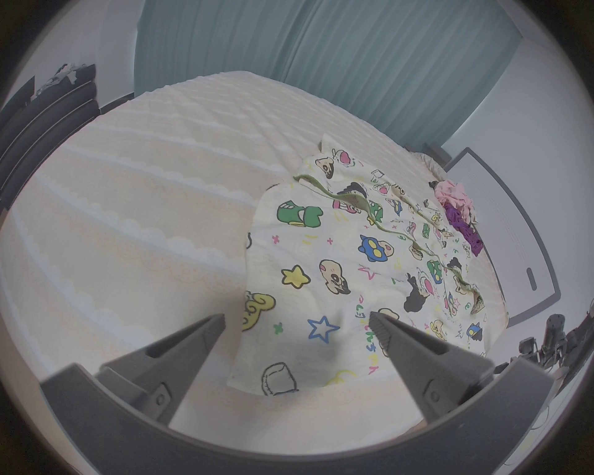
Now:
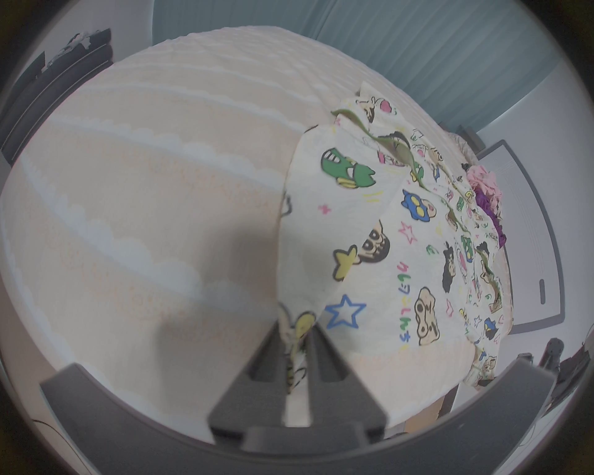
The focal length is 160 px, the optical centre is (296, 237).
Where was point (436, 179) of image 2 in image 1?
[399, 213]
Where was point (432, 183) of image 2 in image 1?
[393, 220]
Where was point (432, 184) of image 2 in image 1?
[392, 222]
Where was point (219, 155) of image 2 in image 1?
[197, 248]
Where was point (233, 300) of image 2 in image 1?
[222, 364]
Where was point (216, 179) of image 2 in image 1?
[198, 272]
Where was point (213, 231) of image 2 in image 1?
[202, 316]
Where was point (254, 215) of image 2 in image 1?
[230, 300]
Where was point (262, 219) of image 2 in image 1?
[236, 302]
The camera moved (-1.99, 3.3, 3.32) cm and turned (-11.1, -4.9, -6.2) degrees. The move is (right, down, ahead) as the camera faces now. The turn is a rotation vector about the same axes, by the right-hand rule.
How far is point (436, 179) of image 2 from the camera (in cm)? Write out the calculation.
Match in image 1: (399, 213)
Lens distortion: too large to triangulate
Depth ≈ 21.9 cm
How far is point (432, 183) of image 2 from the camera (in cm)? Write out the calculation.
Match in image 1: (393, 220)
Lens distortion: too large to triangulate
Depth ≈ 20.2 cm
